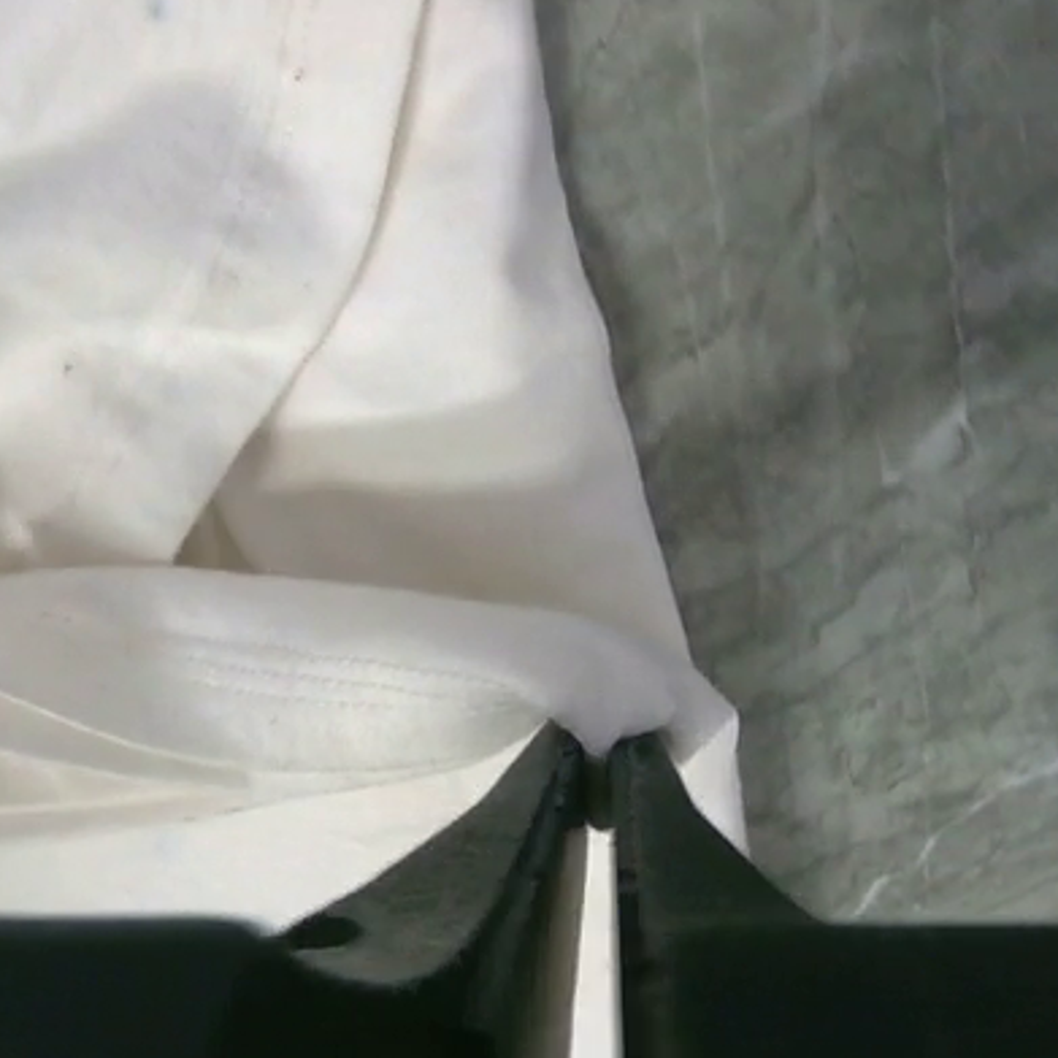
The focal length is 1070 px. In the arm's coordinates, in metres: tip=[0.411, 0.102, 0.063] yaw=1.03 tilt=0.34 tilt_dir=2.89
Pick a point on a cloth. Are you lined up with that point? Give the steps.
Cloth: pixel (198, 510)
Going straight down, the gripper lands at: (629, 611)
Offset right in the picture: about -0.067 m
Offset up in the picture: about 0.019 m
Picture right, in the arm's axes = (cos(yaw), sin(yaw)) = (cos(1.03), sin(1.03)) = (0.515, 0.857)
Picture up, in the arm's axes = (-sin(yaw), cos(yaw)) = (-0.857, 0.515)
Move = offset right * picture right + offset up * picture up = -0.067 * (0.515, 0.857) + 0.019 * (-0.857, 0.515) = (-0.051, -0.048) m
New position = tip + move = (0.411, 0.102) + (-0.051, -0.048) = (0.360, 0.054) m
Length of the move = sqrt((-0.051)^2 + (-0.048)^2) = 0.070 m
Lined up (within 0.02 m)? 0.070 >= 0.02, so no
